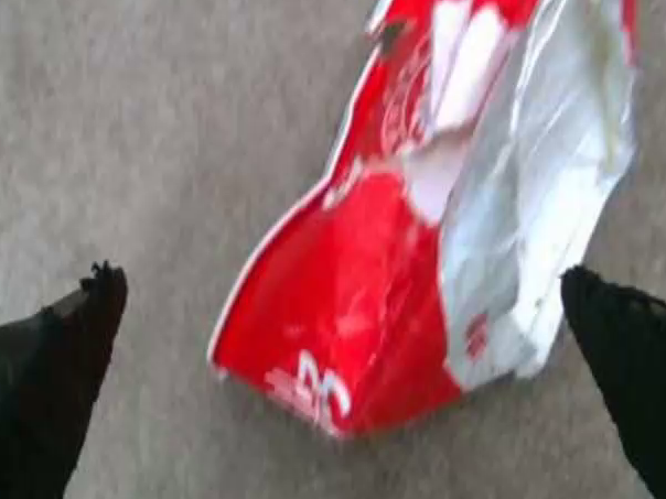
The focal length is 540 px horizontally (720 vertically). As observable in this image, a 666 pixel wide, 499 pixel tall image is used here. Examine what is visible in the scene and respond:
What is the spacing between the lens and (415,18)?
6.89 inches

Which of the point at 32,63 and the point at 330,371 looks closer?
the point at 330,371

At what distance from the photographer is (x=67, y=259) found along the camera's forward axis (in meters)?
0.187

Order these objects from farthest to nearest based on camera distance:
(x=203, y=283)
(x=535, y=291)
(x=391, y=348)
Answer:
(x=203, y=283) > (x=535, y=291) > (x=391, y=348)

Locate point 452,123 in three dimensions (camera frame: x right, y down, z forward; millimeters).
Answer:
(31, -25, 147)

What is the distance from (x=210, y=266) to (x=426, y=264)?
3.39 inches

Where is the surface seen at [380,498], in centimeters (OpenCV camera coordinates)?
(1.4, 5.7, 16.2)

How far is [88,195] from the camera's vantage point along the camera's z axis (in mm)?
192

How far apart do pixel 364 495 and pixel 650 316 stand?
0.092 meters

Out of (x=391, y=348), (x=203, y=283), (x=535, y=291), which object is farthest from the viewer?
(x=203, y=283)

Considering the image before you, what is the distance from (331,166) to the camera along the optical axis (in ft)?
0.600

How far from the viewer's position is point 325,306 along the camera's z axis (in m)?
0.144

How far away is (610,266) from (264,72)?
0.128 meters

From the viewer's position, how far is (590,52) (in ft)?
0.511

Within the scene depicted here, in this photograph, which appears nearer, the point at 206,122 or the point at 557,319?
the point at 557,319

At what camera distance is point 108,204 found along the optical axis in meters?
0.191

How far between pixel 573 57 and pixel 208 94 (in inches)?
4.78

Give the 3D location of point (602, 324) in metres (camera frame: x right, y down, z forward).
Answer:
(0.054, 0.012, 0.111)

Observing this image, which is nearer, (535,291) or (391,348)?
(391,348)

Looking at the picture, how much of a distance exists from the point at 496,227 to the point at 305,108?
0.318 feet

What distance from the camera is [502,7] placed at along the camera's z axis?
6.21 inches

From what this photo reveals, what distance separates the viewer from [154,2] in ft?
0.696

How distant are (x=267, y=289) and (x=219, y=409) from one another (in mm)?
37
